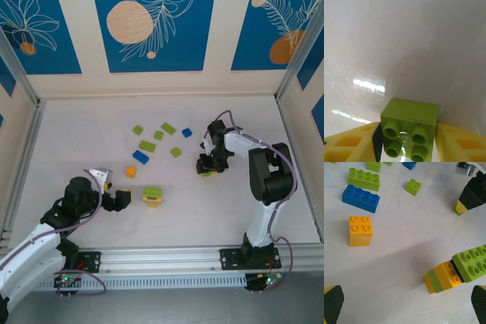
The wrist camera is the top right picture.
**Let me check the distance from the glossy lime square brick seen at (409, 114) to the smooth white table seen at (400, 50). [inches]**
1.5

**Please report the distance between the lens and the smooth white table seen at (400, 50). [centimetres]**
7.6

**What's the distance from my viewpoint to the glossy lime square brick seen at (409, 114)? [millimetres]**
78

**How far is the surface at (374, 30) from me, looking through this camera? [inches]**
3.0

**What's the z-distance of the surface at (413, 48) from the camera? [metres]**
0.073

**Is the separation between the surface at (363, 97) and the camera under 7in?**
yes

